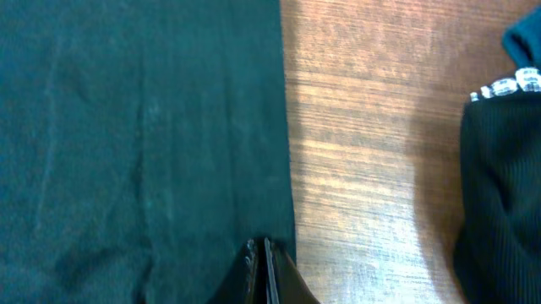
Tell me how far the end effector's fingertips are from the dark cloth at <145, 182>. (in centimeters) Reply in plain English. The straight-line distance between the gripper tips and the dark cloth at <145, 182> is 5.2 cm.
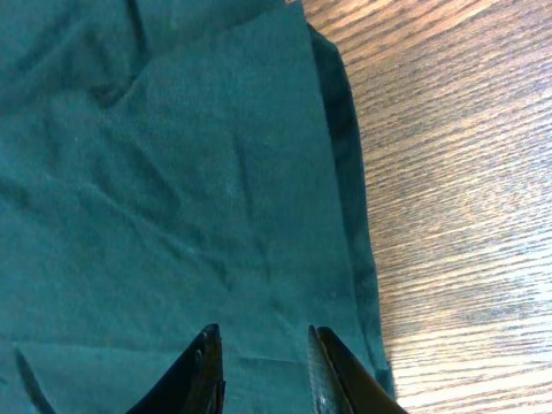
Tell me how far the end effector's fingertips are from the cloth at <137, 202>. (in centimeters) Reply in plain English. The straight-line distance between the gripper tips and the cloth at <137, 202> is 9.5 cm.
